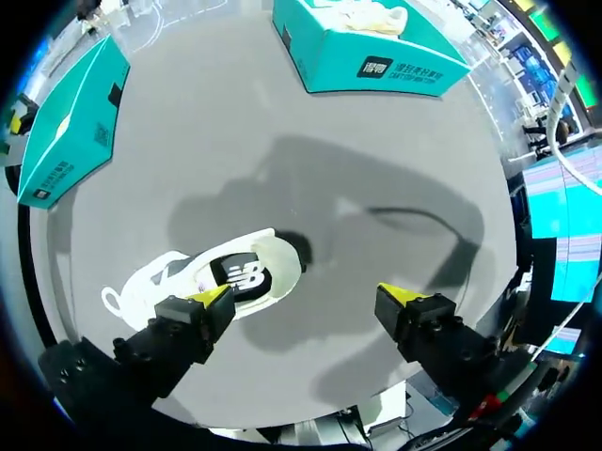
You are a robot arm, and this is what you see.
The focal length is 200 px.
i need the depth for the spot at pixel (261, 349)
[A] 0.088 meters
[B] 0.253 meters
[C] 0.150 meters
B
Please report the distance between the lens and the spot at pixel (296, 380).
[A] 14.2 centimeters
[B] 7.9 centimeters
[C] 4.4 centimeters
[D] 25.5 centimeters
D
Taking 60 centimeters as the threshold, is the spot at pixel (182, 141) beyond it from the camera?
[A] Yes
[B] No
B
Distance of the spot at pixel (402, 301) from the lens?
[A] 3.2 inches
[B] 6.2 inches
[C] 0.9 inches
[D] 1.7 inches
A
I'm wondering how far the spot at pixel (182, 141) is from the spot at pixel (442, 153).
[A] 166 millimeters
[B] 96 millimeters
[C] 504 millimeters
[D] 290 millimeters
C
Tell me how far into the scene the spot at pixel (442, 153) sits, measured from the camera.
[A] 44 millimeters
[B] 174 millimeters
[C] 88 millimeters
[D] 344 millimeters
D
